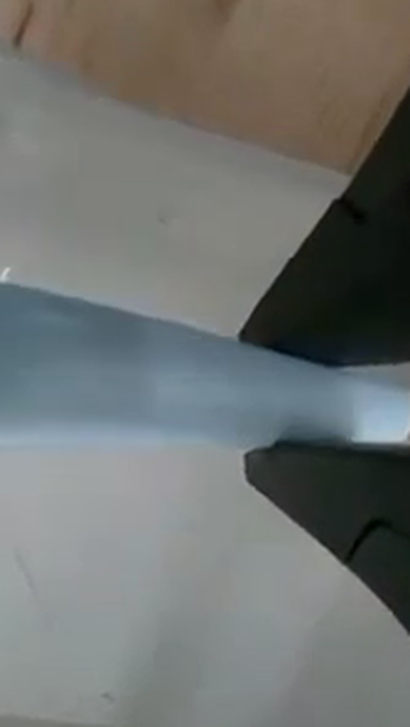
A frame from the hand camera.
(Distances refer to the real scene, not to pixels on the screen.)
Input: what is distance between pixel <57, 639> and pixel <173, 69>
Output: It's about 10.9 centimeters.
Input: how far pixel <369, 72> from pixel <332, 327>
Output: Somewhere around 8.1 centimeters.
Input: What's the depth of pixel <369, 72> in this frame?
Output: About 14.7 centimeters from the camera.
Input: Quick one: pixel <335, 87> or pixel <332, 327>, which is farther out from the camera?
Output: Pixel <335, 87> is more distant.
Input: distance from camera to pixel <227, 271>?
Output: About 14.6 centimeters.
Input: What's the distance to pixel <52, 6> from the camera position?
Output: Close to 13.2 centimeters.
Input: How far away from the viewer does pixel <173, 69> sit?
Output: I'd say 13.9 centimeters.
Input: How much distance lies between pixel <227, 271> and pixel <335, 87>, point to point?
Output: Straight line: 3.5 centimeters.
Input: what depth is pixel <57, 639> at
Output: That's 15.8 centimeters.
